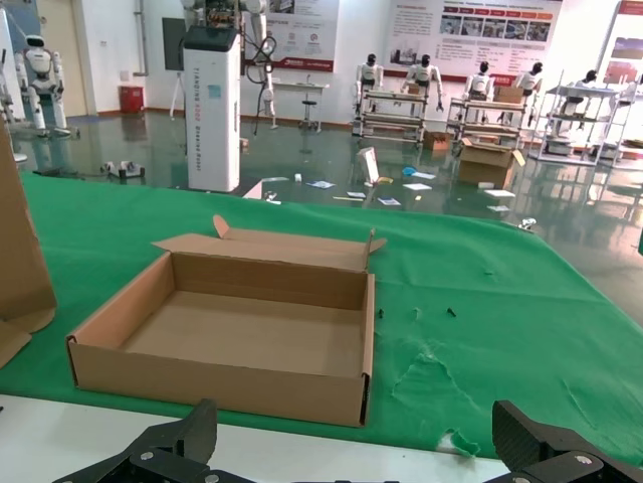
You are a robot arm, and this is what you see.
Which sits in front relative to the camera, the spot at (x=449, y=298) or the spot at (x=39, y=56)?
spot at (x=449, y=298)
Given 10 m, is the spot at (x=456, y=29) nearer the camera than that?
Yes
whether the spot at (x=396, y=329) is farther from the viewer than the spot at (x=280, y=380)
Yes
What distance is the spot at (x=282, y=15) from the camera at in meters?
6.73
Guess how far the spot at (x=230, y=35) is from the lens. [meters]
2.31
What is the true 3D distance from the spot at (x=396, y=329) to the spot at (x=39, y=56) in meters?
6.14
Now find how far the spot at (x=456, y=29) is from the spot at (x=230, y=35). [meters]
5.59
